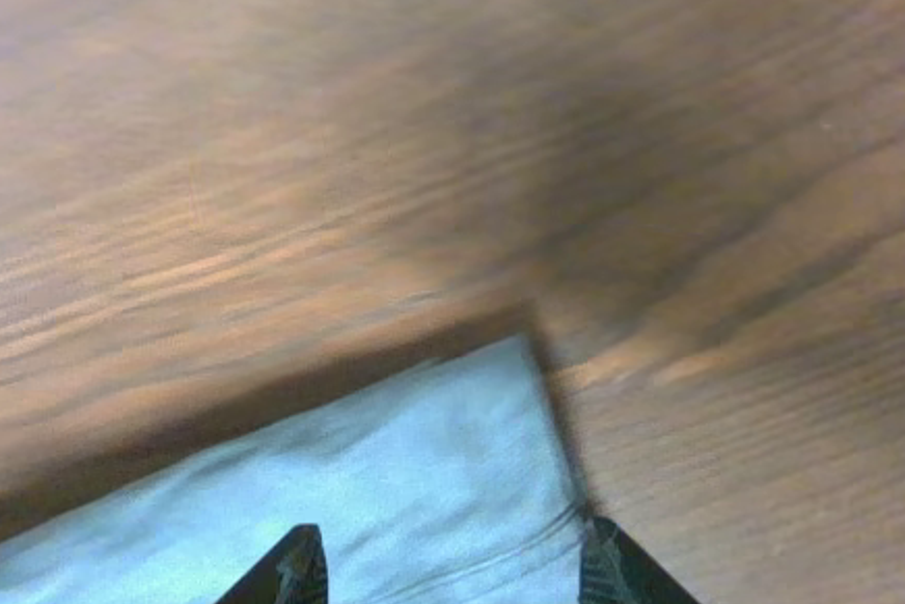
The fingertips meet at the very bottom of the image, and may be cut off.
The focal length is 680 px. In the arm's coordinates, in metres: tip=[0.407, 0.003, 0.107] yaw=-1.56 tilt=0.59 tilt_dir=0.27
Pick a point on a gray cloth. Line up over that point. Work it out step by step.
Gray cloth: at (424, 470)
Spot straight below the gripper: (515, 494)
Offset right in the picture ≈ -0.028 m
Offset up in the picture ≈ 0.007 m
Picture right, in the arm's axes = (cos(yaw), sin(yaw)) = (cos(-1.56), sin(-1.56)) = (0.011, -1.000)
Picture up, in the arm's axes = (-sin(yaw), cos(yaw)) = (1.000, 0.011)
Move = offset right × picture right + offset up × picture up = -0.028 × (0.011, -1.000) + 0.007 × (1.000, 0.011) = (0.007, 0.028) m
New position = tip + move = (0.407, 0.003) + (0.007, 0.028) = (0.414, 0.031) m
Length of the move = √(0.007² + 0.028²) = 0.029 m
Already lined up (within 0.02 m)? 0.029 ≥ 0.02, so no
